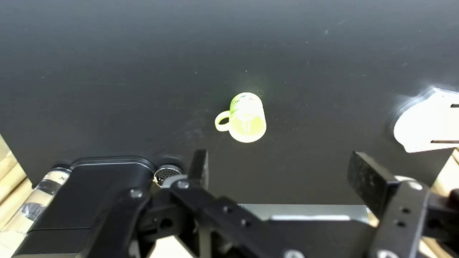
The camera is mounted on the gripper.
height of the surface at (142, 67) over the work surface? Its height is 0.0 cm.
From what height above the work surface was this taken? The camera is at 59.7 cm.
